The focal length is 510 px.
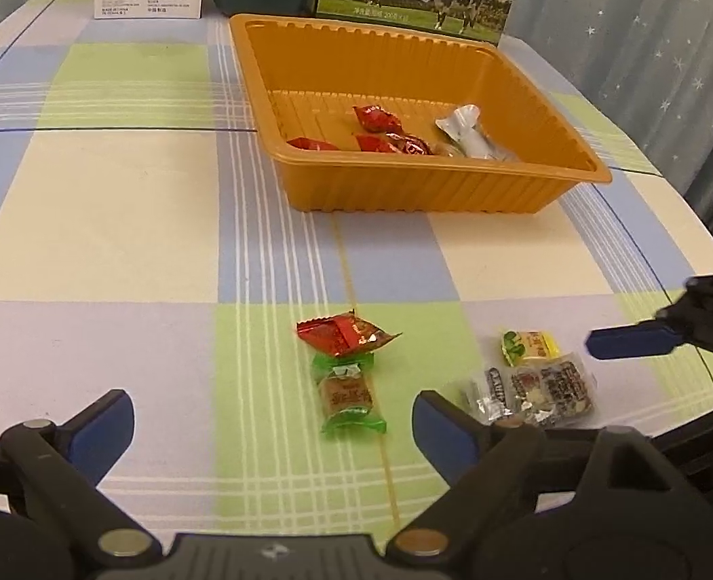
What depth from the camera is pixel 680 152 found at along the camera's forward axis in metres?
1.089

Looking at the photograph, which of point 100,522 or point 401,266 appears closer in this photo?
point 100,522

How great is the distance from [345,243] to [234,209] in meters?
0.075

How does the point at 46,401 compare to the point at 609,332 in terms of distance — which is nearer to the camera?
the point at 46,401

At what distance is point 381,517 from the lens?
0.691 ft

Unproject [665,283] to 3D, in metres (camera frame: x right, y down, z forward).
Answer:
(0.279, -0.003, 0.393)

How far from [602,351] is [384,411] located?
125 millimetres

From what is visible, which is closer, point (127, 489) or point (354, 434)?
point (127, 489)

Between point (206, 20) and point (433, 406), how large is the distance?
56.9 cm

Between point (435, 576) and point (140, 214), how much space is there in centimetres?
29.0

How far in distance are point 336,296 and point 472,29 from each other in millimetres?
525

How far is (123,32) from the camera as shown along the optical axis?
0.466m

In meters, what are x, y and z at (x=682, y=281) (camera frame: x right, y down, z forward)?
(0.310, -0.005, 0.406)

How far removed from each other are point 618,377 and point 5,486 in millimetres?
337

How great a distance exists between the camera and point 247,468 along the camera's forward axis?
21.0 centimetres

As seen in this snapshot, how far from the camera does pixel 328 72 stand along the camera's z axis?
0.428 m

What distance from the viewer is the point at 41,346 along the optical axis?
217 millimetres

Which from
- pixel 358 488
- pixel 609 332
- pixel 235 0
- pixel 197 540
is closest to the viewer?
pixel 197 540

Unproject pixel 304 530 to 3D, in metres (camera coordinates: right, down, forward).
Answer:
(-0.019, 0.102, 0.198)

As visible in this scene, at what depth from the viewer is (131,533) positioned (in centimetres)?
5.9

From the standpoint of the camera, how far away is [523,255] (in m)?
0.362

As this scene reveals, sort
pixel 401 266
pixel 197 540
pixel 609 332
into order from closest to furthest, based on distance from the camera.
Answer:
pixel 197 540
pixel 609 332
pixel 401 266

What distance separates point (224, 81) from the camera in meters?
0.427
